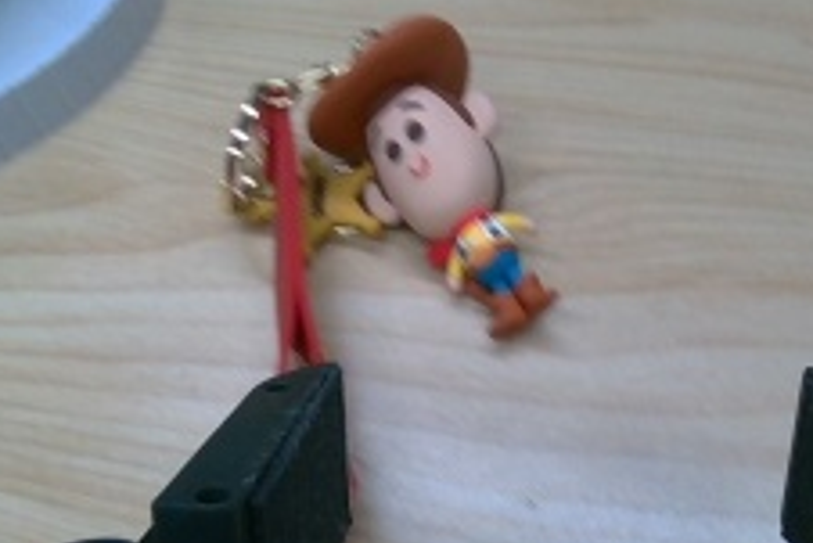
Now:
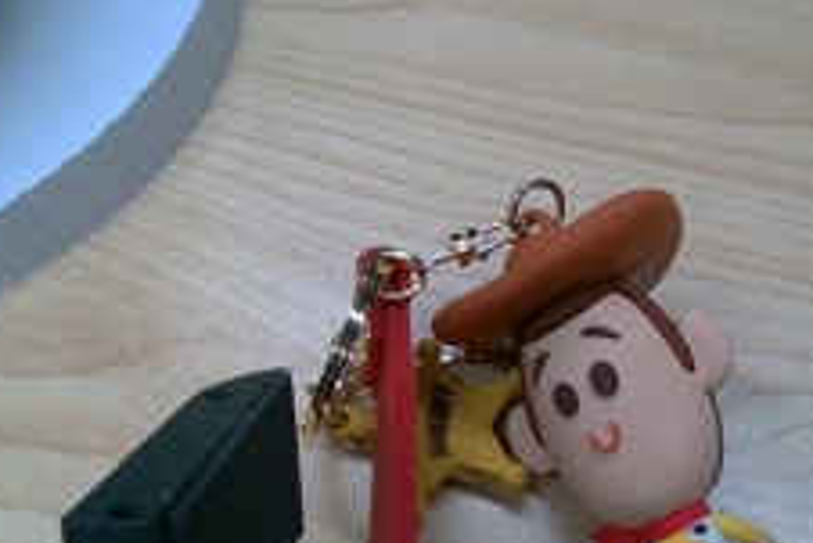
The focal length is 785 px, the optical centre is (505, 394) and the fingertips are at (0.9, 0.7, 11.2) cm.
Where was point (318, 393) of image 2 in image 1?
[227, 183]
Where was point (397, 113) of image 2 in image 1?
[285, 39]
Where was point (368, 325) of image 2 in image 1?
[263, 132]
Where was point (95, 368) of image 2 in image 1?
[71, 205]
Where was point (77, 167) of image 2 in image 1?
[48, 70]
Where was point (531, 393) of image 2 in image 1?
[374, 160]
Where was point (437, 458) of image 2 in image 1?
[318, 218]
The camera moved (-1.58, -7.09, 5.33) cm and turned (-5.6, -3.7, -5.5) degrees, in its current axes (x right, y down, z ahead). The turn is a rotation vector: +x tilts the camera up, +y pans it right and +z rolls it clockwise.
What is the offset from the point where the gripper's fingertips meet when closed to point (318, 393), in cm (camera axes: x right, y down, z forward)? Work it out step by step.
In image 1: (227, 183)
Lens distortion: small
With the camera's turn undone = (227, 183) rotated by (5.6, 3.7, 5.5) degrees = (300, 80)
Shift in y = 80 - 393 = -313 px
Pixels from centre = 80 - 394 = -314 px
Depth = (focal length × move down - pixels from centre × move ahead) / shift = (785 × (-7.09) - (-314) × 5.33) / (-313) = (-5565.65 - (-1673.62)) / (-313) = -3892.03 / (-313) = 12.4 cm
Right of the camera = (x - centre x) × depth / focal length = (318 - 505) × 12.4 / 785 = -3.0 cm
Down from the camera = (y - centre y) × depth / focal length = (393 - 394) × 12.4 / 785 = 0.0 cm
From the fingertips = (right, down, depth) - fingertips = (-3.0, 0.0, 12.4) - (0.9, 0.7, 11.2) = (-3.9, -0.7, 1.2) cm
Would the fingertips close on that exact spot? maybe
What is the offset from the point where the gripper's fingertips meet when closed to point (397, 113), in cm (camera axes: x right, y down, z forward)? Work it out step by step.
In image 1: (285, 39)
Lens distortion: small
With the camera's turn undone = (285, 39) rotated by (5.6, 3.7, 5.5) degrees = (369, -70)
Shift in y = -70 - 113 = -183 px
Pixels from centre = -70 - 394 = -464 px
Depth = (focal length × move down - pixels from centre × move ahead) / shift = (785 × (-7.09) - (-464) × 5.33) / (-183) = (-5565.65 - (-2473.12)) / (-183) = -3092.53 / (-183) = 16.9 cm
Right of the camera = (x - centre x) × depth / focal length = (397 - 505) × 16.9 / 785 = -2.3 cm
Down from the camera = (y - centre y) × depth / focal length = (113 - 394) × 16.9 / 785 = -6.0 cm
From the fingertips = (right, down, depth) - fingertips = (-2.3, -6.0, 16.9) - (0.9, 0.7, 11.2) = (-3.2, -6.7, 5.7) cm
Would the fingertips close on that exact spot? no
